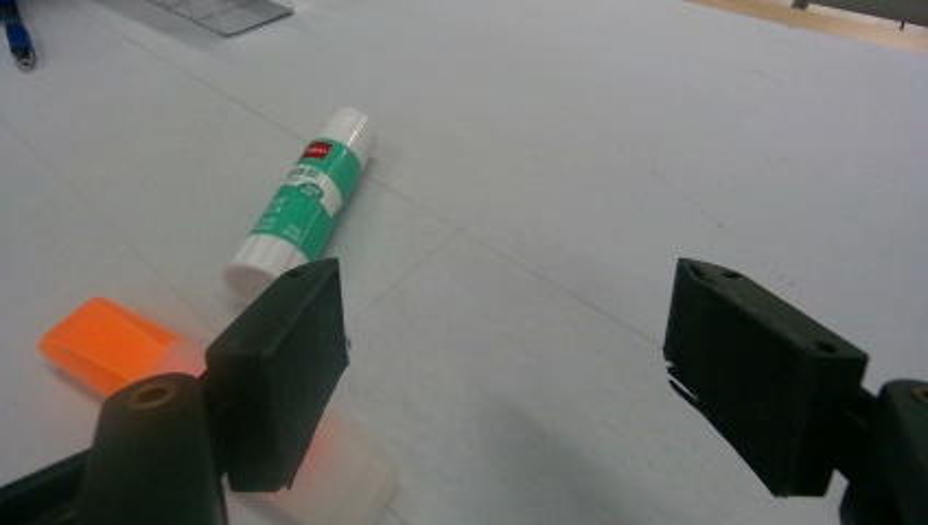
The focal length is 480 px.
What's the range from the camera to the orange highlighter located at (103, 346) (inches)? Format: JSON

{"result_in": 5.7}

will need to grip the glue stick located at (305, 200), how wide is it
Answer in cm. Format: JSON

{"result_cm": 2.3}

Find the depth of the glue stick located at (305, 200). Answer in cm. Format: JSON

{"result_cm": 17.3}

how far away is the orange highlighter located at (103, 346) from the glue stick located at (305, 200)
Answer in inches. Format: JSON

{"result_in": 3.0}

